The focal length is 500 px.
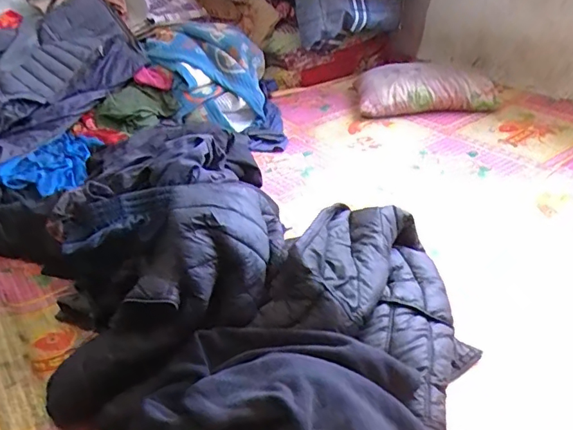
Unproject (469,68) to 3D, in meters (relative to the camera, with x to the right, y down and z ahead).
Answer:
(0.778, -0.623, 2.129)

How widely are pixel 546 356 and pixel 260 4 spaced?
5.296ft

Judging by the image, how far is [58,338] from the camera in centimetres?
90.9

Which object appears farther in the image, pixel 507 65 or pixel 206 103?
pixel 507 65

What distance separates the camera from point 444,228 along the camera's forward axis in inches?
45.84

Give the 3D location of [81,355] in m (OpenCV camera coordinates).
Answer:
(-0.297, 0.203, 0.723)

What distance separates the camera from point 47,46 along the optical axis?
1.94 metres

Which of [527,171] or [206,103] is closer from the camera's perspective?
[527,171]

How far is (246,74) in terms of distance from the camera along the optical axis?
63.09 inches

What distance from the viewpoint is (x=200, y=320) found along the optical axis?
68.5 centimetres

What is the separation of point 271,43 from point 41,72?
87.4cm

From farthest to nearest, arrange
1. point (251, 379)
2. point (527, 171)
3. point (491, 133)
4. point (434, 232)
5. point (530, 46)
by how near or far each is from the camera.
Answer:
point (530, 46)
point (491, 133)
point (527, 171)
point (434, 232)
point (251, 379)

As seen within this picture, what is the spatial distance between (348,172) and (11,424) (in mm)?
988

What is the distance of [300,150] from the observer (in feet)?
5.02

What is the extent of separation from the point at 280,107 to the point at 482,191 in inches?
32.89

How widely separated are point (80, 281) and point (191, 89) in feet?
2.72

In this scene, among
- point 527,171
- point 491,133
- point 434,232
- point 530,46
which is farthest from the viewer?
point 530,46

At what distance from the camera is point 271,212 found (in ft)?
2.93

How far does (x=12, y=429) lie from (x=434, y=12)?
205.0 centimetres

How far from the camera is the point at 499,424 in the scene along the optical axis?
2.343 feet

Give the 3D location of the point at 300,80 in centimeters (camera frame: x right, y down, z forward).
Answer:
(5.9, -56.0, 208.0)

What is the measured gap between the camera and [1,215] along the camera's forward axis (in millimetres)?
1116

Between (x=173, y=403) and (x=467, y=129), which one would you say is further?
(x=467, y=129)
